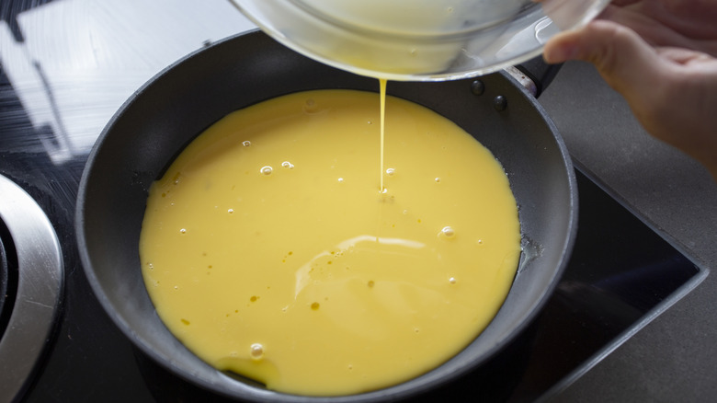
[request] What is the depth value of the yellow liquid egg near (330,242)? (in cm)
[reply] The yellow liquid egg near (330,242) sits about 51.5 cm away.
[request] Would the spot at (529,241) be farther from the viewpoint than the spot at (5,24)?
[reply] No
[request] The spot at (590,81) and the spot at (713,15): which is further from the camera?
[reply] I think the spot at (590,81).
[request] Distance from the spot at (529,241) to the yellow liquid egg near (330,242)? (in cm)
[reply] ~10.8 cm
